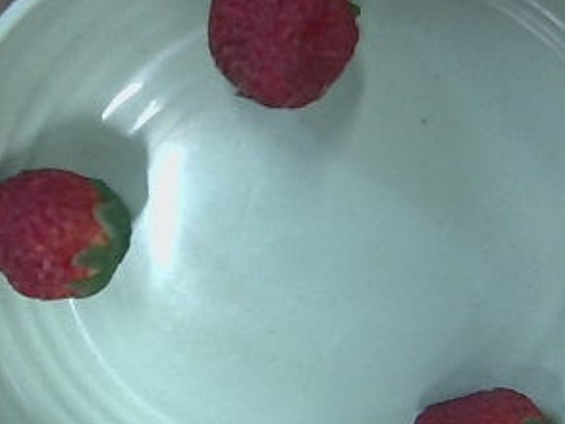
[request] Estimate, in the real 3D scene, the distance from pixel <519, 297> to pixel <101, 51>. (in inches)
[reply] 4.7
[request] Compute the depth of pixel <481, 37> in camera coordinates. (in inches)
[reply] 7.8
[request] Guess how far pixel <193, 89> is from the lens. (in inches)
[reply] 8.1
[request] Distance of pixel <510, 209> from the lens (inches)?
[reply] 8.7
